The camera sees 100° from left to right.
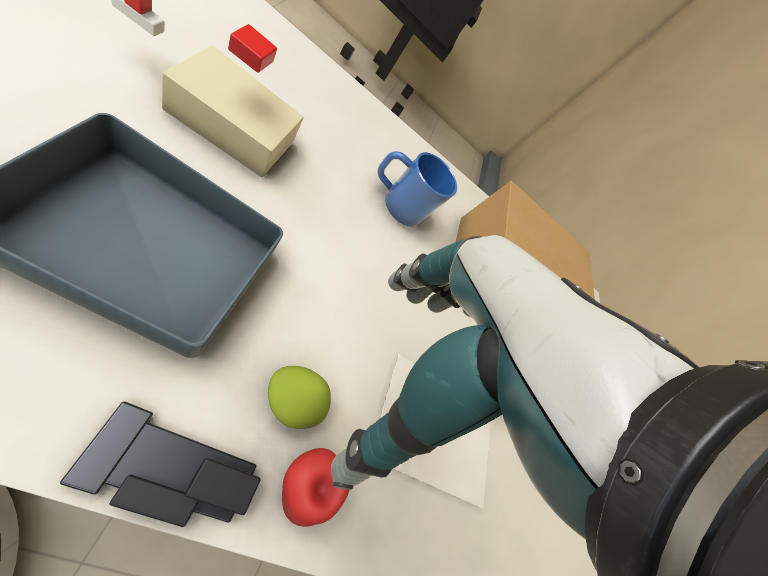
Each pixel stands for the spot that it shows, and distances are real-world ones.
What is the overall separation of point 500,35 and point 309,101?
6.919 ft

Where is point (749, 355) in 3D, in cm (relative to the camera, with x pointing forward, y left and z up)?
(75.9, -86.3, -15.9)

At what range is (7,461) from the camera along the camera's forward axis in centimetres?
22.0

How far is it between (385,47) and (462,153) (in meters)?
0.893

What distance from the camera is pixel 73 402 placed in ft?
0.813

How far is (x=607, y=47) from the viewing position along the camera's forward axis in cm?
189.4

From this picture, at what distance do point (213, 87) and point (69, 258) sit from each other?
0.777 feet

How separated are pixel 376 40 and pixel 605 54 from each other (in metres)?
1.433

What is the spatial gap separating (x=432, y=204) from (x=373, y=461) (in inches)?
16.16

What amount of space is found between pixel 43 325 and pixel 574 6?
260.1 centimetres

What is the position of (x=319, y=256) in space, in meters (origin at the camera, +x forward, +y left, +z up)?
(0.421, 0.084, 0.041)

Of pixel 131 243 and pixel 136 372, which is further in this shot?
pixel 131 243

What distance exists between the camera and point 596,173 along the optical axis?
155.4cm

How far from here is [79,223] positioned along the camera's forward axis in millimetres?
291

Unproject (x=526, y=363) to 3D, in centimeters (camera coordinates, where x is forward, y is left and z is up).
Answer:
(7.9, -3.5, -1.8)

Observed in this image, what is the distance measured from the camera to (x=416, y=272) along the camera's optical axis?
0.178m

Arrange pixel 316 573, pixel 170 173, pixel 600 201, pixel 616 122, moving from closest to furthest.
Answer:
pixel 316 573, pixel 170 173, pixel 600 201, pixel 616 122

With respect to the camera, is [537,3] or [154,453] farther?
[537,3]

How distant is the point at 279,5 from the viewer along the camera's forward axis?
1.904 metres

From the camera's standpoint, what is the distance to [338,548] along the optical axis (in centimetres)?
30.7

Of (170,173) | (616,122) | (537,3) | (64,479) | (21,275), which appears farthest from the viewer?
(537,3)

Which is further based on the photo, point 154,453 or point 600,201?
point 600,201

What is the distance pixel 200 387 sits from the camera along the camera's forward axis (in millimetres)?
296
